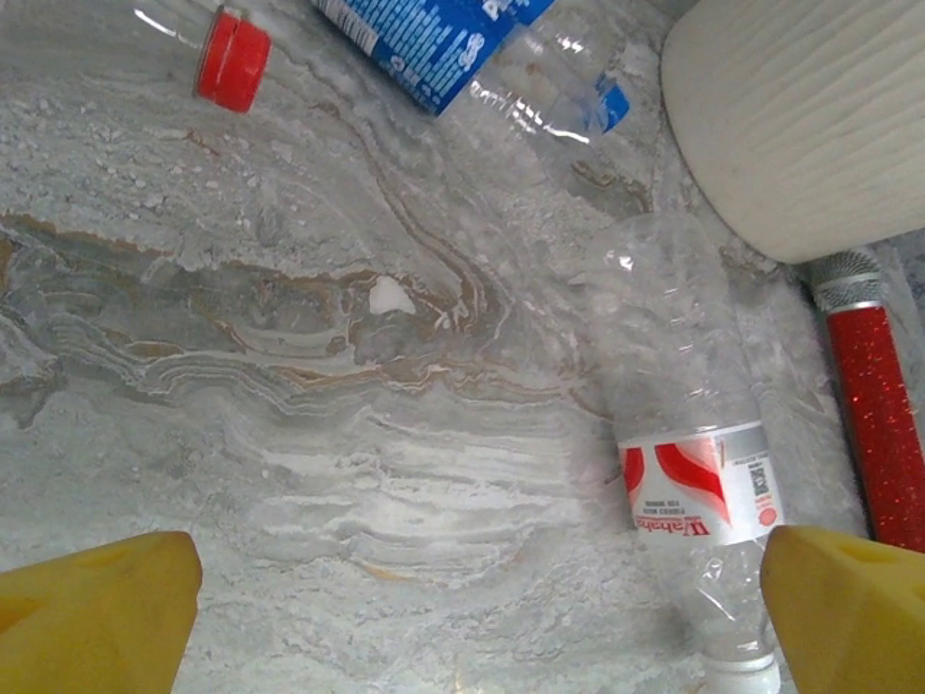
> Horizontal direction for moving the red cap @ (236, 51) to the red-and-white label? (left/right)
right
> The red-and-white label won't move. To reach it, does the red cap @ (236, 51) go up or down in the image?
down
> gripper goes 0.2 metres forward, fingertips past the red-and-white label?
yes
